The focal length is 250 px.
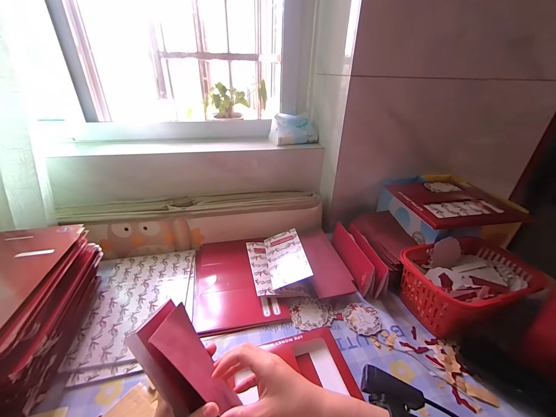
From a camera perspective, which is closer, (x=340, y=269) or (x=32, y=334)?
(x=32, y=334)

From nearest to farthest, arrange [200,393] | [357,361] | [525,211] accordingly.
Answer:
[200,393]
[357,361]
[525,211]

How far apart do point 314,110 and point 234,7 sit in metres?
0.507

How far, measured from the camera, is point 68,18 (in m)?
0.594

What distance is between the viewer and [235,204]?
0.649m

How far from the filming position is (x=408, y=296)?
1.618ft

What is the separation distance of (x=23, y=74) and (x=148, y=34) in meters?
0.418

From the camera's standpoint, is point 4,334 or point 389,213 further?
point 389,213

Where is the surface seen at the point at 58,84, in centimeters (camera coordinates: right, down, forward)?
(-57.6, -32.5, 65.2)

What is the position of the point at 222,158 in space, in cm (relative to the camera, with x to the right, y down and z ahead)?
(-21.1, -19.2, 95.1)

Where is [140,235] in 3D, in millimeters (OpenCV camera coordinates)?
(-340, 66, 615)

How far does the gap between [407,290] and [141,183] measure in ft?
2.548

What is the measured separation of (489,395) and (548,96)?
3.291ft

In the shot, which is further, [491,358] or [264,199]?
[264,199]

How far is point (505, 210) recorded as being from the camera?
50.1cm

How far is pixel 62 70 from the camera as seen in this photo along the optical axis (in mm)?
654

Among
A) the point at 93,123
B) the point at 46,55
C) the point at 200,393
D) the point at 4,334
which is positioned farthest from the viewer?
the point at 93,123

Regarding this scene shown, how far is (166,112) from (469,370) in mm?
1135

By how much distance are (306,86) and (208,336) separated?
2.350ft

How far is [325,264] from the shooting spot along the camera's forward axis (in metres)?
0.572

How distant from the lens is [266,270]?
55.3 cm

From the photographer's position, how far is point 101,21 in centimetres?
78.8

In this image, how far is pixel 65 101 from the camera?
66.6cm
